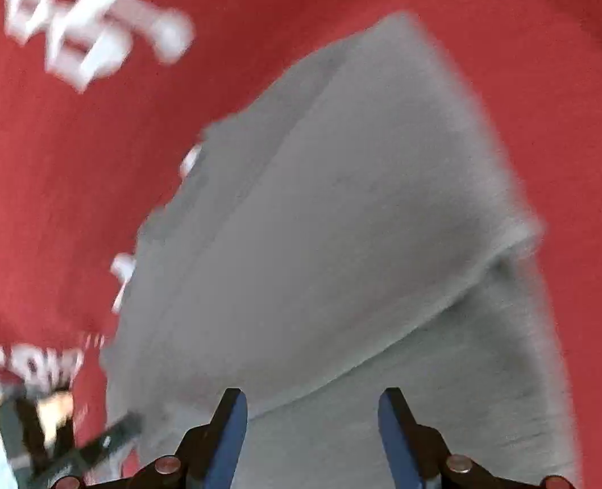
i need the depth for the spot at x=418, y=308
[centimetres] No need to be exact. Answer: 14 centimetres.
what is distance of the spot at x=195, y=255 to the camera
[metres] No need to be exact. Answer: 0.26 metres.
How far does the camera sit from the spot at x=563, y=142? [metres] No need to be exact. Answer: 0.11 metres.
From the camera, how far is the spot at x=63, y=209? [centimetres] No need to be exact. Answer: 30 centimetres.
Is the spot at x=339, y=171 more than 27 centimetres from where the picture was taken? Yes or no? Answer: No.
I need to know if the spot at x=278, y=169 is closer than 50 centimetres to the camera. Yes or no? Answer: Yes.
